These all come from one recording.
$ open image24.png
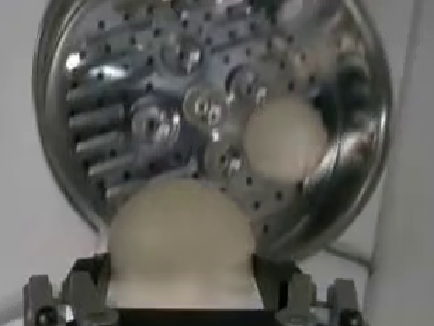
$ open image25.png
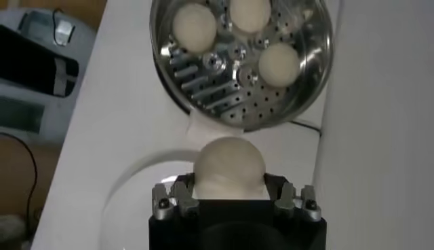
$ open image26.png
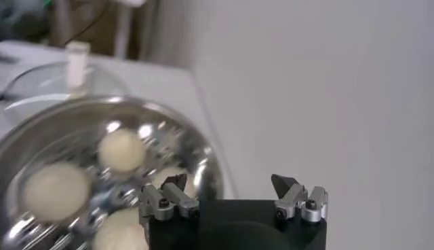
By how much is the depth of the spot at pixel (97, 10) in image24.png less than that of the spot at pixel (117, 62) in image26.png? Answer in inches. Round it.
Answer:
12 inches
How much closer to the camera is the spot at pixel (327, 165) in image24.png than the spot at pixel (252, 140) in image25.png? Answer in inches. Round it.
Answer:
5 inches
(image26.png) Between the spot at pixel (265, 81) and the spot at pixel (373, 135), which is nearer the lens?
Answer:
the spot at pixel (373, 135)
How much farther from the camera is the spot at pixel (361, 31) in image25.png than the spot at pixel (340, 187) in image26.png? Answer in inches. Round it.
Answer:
7 inches
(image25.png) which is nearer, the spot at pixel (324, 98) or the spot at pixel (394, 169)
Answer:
the spot at pixel (394, 169)
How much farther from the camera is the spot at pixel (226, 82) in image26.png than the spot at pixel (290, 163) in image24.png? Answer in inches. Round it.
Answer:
12 inches
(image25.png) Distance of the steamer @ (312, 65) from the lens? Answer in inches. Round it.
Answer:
around 16 inches
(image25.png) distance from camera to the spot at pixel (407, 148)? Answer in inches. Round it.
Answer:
around 14 inches
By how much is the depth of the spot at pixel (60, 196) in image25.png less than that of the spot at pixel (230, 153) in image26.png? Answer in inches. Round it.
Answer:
8 inches
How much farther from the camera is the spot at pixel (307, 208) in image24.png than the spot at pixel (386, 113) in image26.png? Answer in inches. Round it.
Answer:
5 inches
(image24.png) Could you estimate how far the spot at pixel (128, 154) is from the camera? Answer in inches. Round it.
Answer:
around 16 inches
